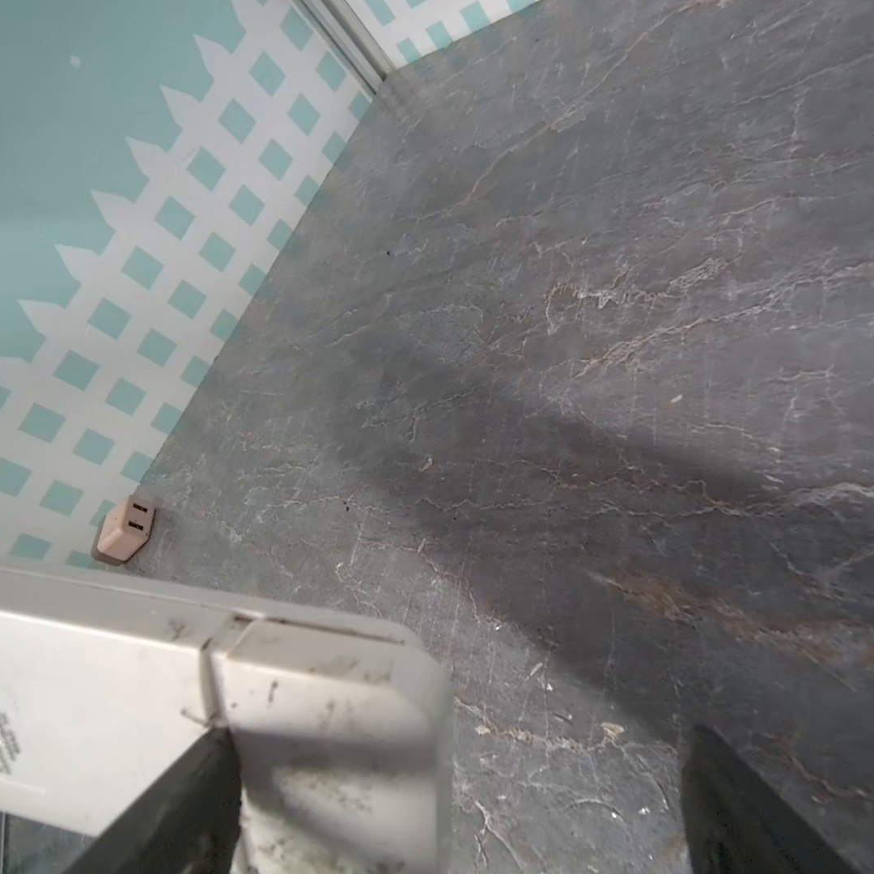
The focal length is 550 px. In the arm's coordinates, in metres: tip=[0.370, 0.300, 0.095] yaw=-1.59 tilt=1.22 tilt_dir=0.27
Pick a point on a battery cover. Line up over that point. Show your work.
Battery cover: pixel (337, 716)
Spot straight below the gripper: (454, 768)
Gap right in the image ≈ -0.005 m
Gap up in the image ≈ 0.004 m
Image right, in the arm's axes = (cos(yaw), sin(yaw)) = (cos(-1.59), sin(-1.59)) = (-0.019, -1.000)
Image up, in the arm's axes = (-sin(yaw), cos(yaw)) = (1.000, -0.019)
Move = gap right × image right + gap up × image up = -0.005 × (-0.019, -1.000) + 0.004 × (1.000, -0.019) = (0.004, 0.005) m
Goal = tip + move = (0.370, 0.300) + (0.004, 0.005) = (0.374, 0.305) m
Distance to move = √(0.004² + 0.005²) = 0.006 m
Lined up to begin with (within 0.02 m)? 0.006 < 0.02, so yes
